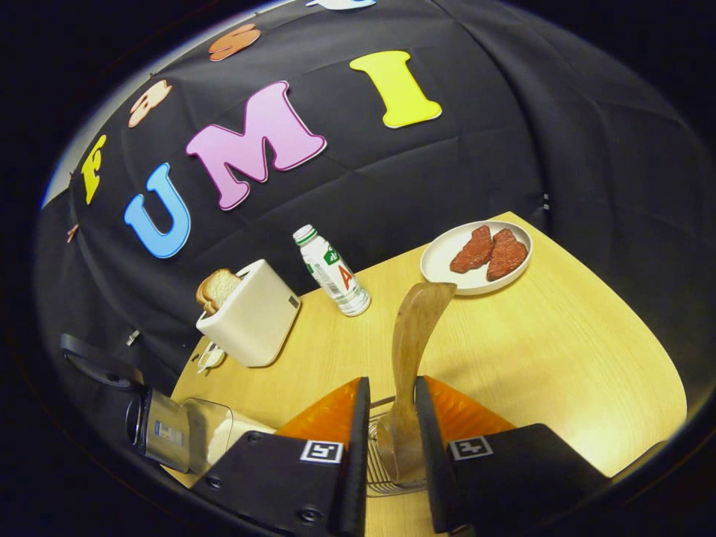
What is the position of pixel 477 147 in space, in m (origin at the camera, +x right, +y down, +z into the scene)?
(0.315, -0.384, 0.522)

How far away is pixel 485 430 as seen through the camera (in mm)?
64

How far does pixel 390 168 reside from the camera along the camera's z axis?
564 millimetres

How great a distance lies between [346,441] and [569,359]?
0.245 metres

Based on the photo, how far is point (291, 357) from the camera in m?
0.430

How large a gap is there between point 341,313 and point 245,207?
0.435 m

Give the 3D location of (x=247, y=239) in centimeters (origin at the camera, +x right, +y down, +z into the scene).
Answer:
(-33.1, -9.9, 65.7)

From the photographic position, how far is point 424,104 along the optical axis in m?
0.470

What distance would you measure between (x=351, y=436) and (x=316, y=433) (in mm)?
14

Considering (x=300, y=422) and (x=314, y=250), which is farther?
(x=314, y=250)

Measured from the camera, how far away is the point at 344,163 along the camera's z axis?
0.558 m

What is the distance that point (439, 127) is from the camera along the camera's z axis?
1.645 feet

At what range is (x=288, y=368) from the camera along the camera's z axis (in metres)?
0.405

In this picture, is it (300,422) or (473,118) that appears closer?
(300,422)

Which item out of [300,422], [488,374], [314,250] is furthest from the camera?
[314,250]

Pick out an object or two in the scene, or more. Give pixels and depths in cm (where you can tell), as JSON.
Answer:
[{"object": "wire chopstick holder", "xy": [376, 477]}, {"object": "plate", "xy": [441, 271], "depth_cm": 40.4}, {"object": "wooden spoon", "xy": [410, 350], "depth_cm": 11.8}]

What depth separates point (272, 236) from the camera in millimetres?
655

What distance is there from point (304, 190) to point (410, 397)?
1.948 ft
